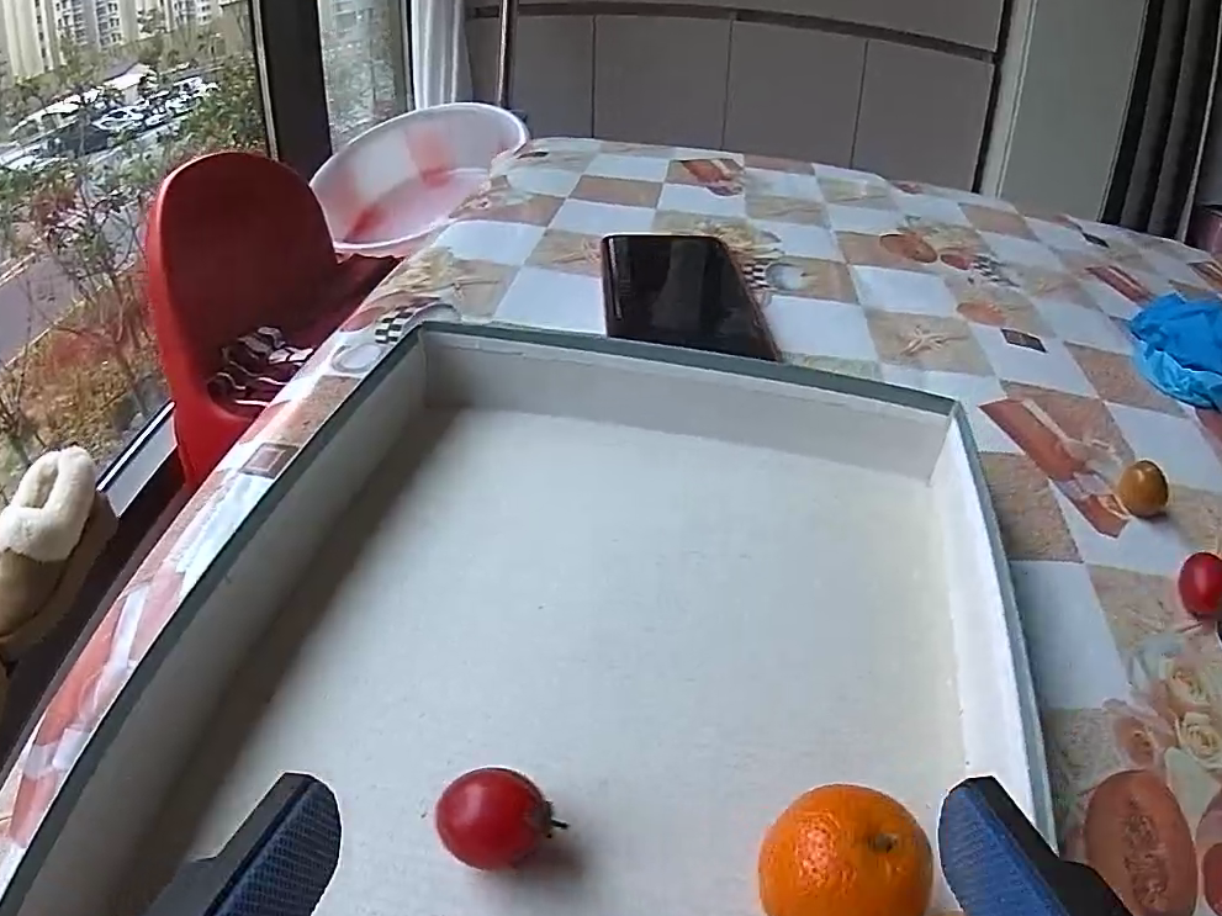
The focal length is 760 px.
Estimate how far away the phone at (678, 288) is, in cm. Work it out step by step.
Actual size ≈ 7.8 cm
Edge pixels: (603, 277), (753, 300)
Apparent size = √((753 − 603)² + (300 − 277)²) = 152 px
Depth = focal length × actual size ÷ apparent size = 760 × 7.8 ÷ 152 = 39.0 cm
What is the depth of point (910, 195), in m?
0.570
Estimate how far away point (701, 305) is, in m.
0.359
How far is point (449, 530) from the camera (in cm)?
24.1
